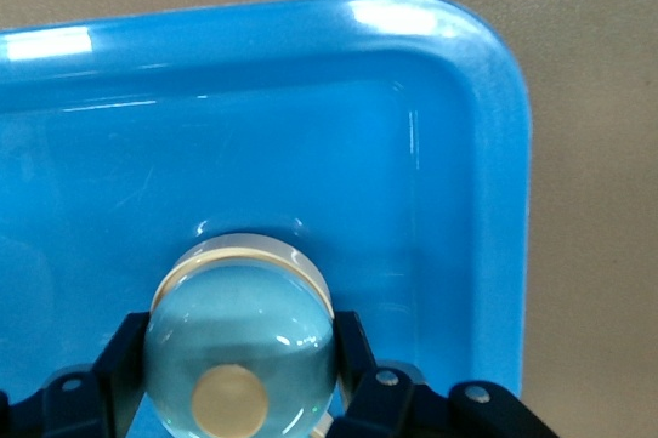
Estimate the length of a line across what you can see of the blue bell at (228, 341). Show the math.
Actual span ≈ 5.2 cm
Edges: (145, 341), (335, 341)
Apparent span = 335 - 145 = 190 px
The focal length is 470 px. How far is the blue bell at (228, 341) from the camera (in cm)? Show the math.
Distance = focal length × actual span / apparent span = 470 × 5.2 / 190 = 12.9 cm
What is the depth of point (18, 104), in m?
0.149
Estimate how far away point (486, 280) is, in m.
0.129
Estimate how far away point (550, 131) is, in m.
0.150
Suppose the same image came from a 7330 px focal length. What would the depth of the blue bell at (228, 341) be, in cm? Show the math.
Distance = focal length × actual span / apparent span = 7330 × 5.2 / 190 = 200.6 cm
